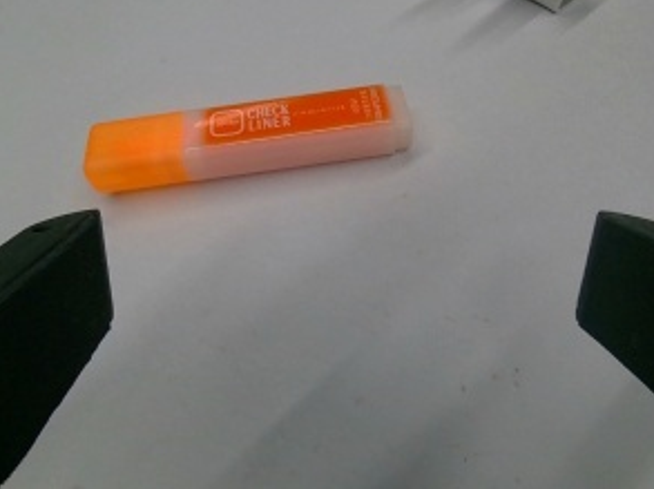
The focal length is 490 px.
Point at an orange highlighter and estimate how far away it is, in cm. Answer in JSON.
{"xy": [177, 148], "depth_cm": 17.1}
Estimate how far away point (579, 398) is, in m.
0.129
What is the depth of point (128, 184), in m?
0.176
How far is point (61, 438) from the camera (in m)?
0.141
